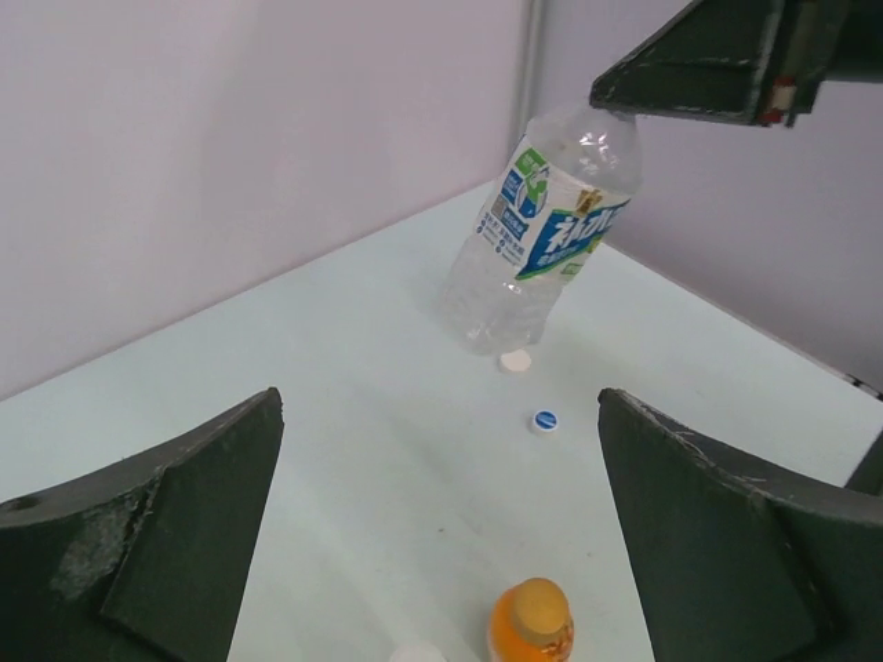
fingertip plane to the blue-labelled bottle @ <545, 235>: 16.0 cm.
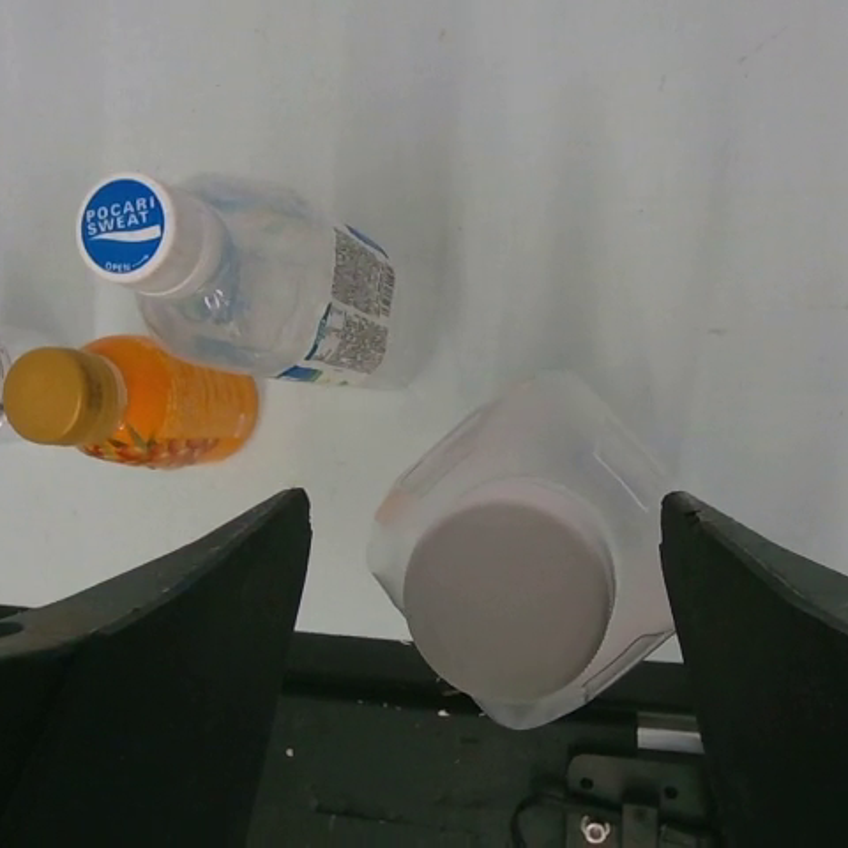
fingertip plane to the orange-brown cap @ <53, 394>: 10.1 cm.
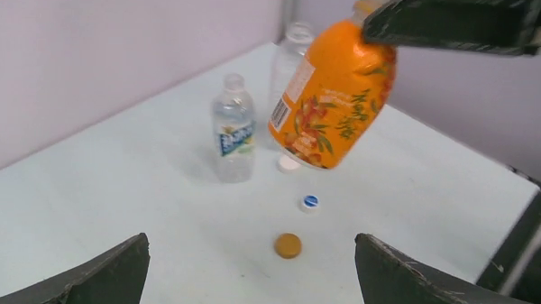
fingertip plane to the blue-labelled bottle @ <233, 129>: 34.2 cm.
